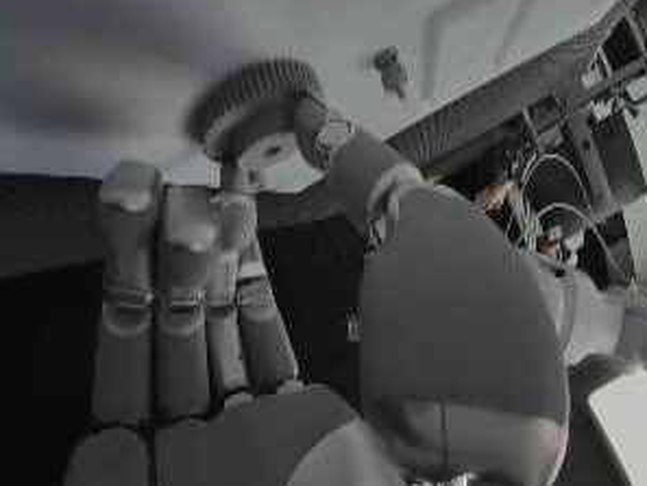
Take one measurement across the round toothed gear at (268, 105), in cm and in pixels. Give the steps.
Physical size ~ 5.5 cm
Edge pixels: (211, 156), (311, 68)
Size in pixels = sqrt((311 - 211)**2 + (156 - 68)**2) = 133 px
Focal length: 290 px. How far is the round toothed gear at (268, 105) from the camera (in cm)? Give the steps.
Depth = focal length * physical size / size in pixels = 290 * 5.5 / 133 = 12.0 cm
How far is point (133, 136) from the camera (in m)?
0.110
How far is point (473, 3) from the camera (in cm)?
11.1
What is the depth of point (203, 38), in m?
0.084
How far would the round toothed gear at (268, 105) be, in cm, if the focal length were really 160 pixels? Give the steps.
Depth = focal length * physical size / size in pixels = 160 * 5.5 / 133 = 6.6 cm
